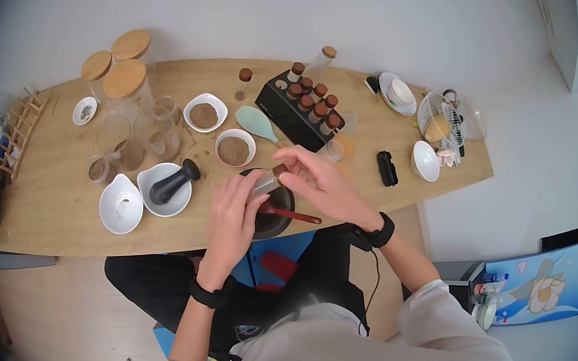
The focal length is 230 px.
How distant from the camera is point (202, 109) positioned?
48.7 centimetres

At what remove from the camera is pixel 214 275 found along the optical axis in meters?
0.298

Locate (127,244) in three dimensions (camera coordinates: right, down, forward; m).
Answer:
(-0.348, 0.138, 0.381)

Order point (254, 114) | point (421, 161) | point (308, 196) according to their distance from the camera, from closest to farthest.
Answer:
point (308, 196) < point (254, 114) < point (421, 161)

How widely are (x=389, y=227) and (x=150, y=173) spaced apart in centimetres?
46.3

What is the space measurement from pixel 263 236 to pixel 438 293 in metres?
0.337

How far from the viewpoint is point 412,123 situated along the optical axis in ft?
2.466

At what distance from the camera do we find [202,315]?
0.281 m

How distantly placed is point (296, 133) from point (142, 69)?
391mm

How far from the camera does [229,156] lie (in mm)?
481

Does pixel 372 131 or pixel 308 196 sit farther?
pixel 372 131

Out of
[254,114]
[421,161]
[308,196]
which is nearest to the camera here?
[308,196]

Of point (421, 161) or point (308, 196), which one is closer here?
point (308, 196)

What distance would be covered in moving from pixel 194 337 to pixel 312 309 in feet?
0.866

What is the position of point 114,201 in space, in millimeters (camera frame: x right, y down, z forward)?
(-377, 47, 378)

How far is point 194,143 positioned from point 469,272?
140.9 cm

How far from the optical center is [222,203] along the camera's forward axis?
1.052 feet

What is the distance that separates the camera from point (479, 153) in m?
0.835

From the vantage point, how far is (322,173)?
312 millimetres

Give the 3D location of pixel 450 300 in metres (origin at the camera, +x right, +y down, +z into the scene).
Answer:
(0.259, 0.197, 0.256)

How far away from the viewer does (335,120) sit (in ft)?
1.575

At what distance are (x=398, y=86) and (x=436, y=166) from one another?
0.320m
